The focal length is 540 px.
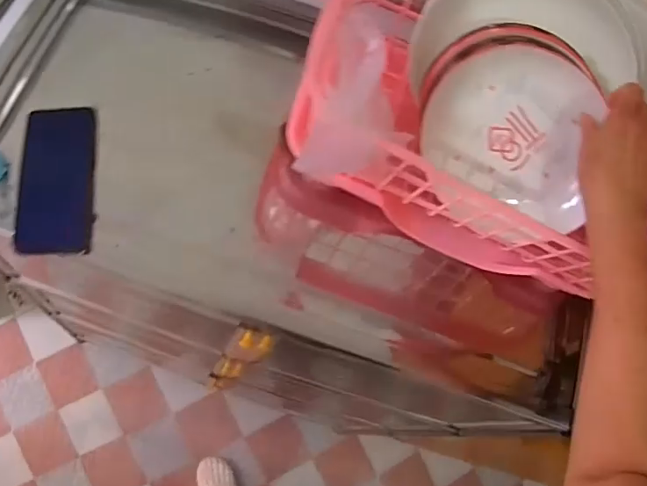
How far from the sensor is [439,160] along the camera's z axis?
539 mm

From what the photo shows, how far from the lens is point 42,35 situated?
566mm

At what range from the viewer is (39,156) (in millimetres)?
484

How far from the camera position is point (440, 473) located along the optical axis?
1.496m

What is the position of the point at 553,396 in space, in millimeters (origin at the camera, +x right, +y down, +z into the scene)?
(310, 186, 644)

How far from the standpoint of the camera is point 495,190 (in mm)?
556

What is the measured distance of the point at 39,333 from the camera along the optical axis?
4.264ft

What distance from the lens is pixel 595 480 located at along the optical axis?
34.3 centimetres

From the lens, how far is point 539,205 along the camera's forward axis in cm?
52.9

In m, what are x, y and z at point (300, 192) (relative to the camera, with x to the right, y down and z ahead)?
(-0.024, -0.054, 0.585)

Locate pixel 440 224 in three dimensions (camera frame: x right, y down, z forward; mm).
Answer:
(119, -21, 542)

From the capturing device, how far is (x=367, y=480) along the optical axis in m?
1.410
